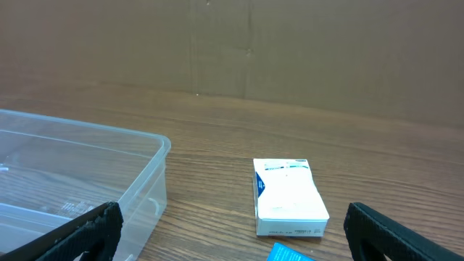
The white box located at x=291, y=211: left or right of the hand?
The white box located at x=291, y=211? right.
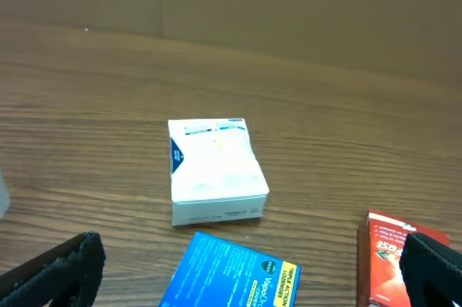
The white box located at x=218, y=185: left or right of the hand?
The white box located at x=218, y=185? left.
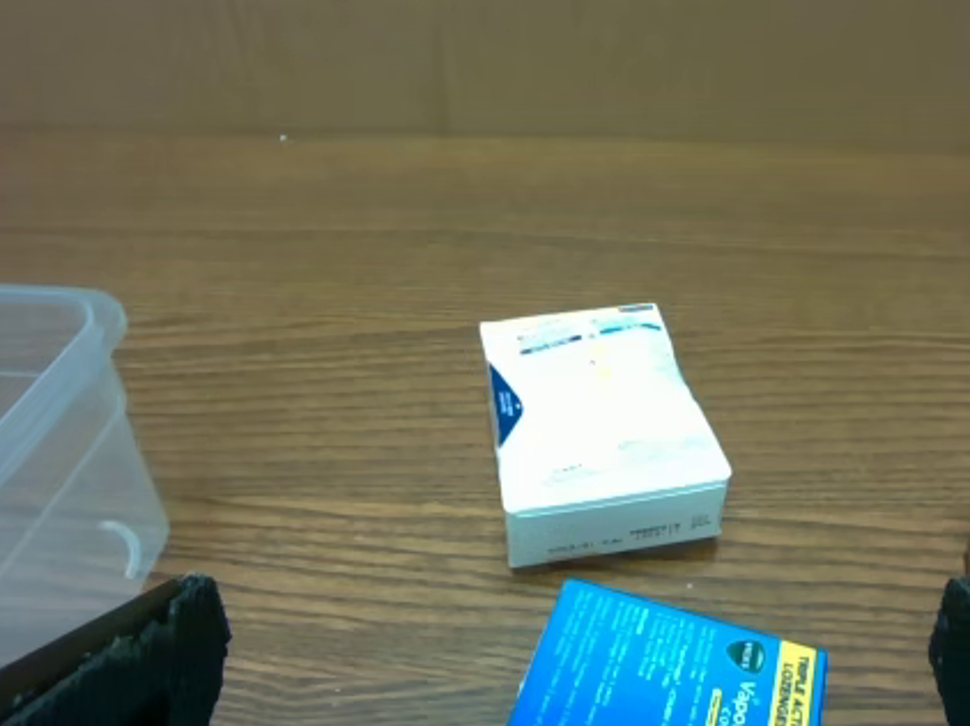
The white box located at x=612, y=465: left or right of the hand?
The white box located at x=612, y=465? right.
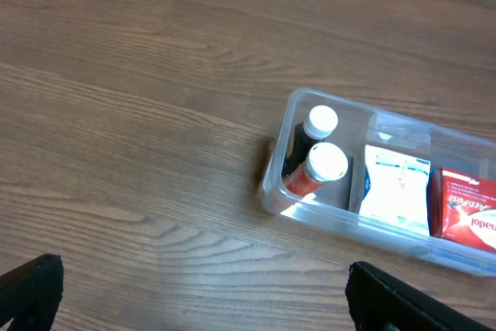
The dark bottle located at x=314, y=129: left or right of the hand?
The dark bottle located at x=314, y=129? right.
